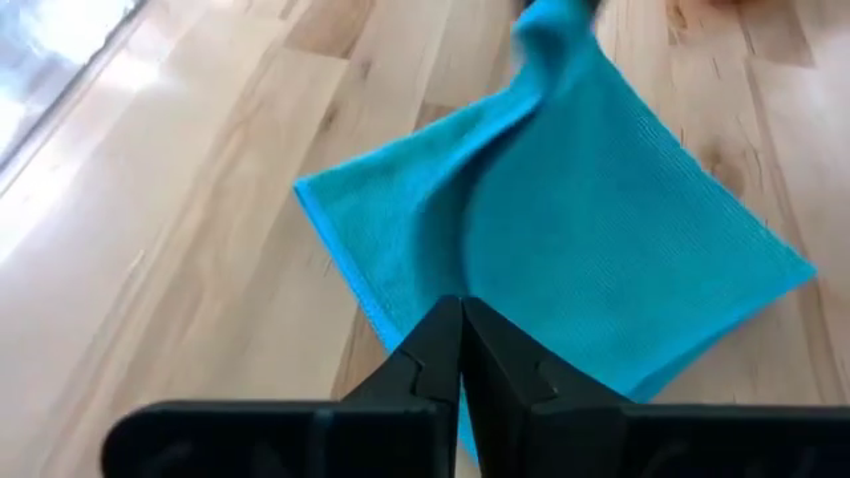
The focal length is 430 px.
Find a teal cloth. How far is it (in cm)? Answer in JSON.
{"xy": [541, 206], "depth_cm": 18.2}
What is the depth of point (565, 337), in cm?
16.0
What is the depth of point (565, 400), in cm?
5.8
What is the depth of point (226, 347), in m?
0.15
